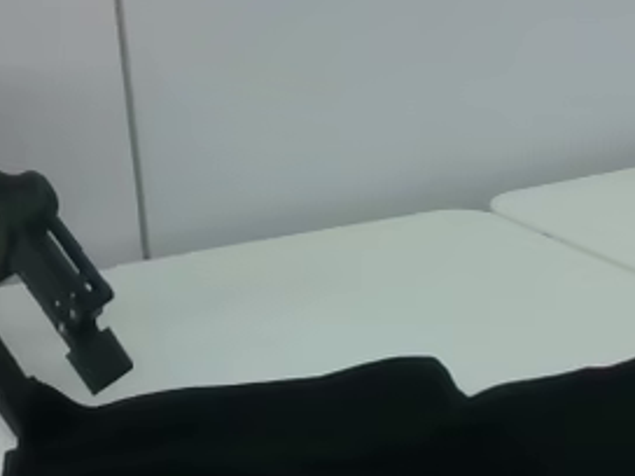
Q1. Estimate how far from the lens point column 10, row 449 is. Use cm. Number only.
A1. 54.4

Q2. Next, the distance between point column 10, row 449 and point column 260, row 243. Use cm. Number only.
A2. 28.0

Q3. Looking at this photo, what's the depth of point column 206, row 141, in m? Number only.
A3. 0.817

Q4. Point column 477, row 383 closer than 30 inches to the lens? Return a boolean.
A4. true

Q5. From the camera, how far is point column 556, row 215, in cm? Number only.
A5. 81.3

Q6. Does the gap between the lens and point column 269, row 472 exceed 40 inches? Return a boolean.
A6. false

